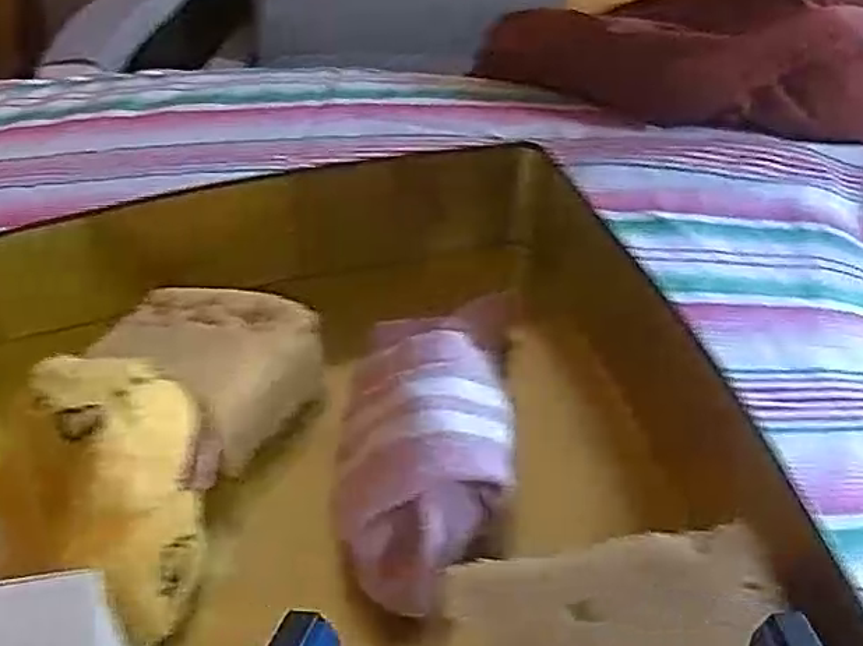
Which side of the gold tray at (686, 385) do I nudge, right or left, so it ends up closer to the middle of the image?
Right.
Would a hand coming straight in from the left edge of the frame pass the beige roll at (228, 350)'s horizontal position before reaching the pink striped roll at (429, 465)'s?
Yes.
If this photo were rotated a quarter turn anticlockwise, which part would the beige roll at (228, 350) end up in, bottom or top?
Bottom.
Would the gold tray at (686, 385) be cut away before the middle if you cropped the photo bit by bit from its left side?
No.
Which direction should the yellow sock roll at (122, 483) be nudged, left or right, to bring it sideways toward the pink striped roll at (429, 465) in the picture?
Right.
